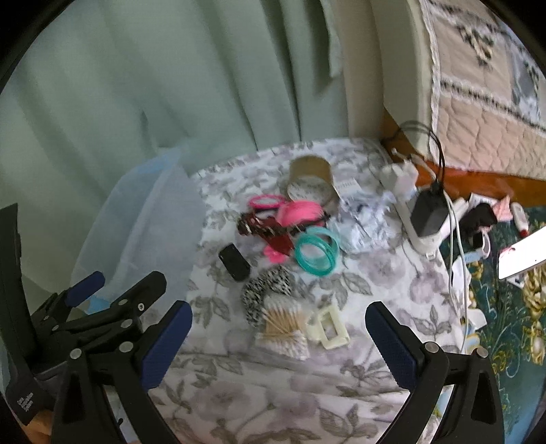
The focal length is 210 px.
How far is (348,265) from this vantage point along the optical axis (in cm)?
28.8

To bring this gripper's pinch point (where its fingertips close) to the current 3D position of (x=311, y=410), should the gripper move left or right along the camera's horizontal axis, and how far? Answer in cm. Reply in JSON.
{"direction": "right", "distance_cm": 3.4}

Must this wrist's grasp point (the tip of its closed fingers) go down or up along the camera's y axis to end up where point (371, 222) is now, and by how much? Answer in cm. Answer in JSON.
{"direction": "up", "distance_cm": 5.6}

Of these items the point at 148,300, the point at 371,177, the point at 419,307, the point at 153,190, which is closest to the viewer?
the point at 148,300

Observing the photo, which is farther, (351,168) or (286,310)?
(351,168)

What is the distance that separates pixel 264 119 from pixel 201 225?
0.912 ft

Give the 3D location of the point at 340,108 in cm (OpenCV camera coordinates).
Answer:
(13.5, -27.4, 37.4)

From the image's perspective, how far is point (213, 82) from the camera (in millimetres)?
352

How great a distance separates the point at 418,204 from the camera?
9.17 inches

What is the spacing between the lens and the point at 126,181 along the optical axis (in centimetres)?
39.4

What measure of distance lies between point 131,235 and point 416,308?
38.7 cm

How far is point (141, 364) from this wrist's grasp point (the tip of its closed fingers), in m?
0.09

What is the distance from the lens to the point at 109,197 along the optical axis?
366mm

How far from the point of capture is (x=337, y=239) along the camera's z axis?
0.948 feet

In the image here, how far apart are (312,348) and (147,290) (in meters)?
0.21

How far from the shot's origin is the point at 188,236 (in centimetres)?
37.3

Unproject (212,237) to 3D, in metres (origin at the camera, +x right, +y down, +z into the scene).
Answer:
(-0.125, -0.001, 0.397)

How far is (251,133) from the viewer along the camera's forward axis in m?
0.47

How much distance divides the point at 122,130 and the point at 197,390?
1.849ft

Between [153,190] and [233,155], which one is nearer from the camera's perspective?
[153,190]

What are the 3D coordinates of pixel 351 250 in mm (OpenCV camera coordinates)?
(104, 19, 285)

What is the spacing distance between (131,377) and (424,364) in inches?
4.15

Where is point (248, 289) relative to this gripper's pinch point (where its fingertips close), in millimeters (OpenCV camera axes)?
(-44, 40, 174)

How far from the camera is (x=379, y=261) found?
275 millimetres

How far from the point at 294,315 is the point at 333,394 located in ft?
0.36

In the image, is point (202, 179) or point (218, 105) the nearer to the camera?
point (218, 105)

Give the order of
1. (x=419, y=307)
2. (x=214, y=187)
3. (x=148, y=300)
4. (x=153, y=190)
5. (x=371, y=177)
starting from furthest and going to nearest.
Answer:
1. (x=214, y=187)
2. (x=371, y=177)
3. (x=153, y=190)
4. (x=419, y=307)
5. (x=148, y=300)
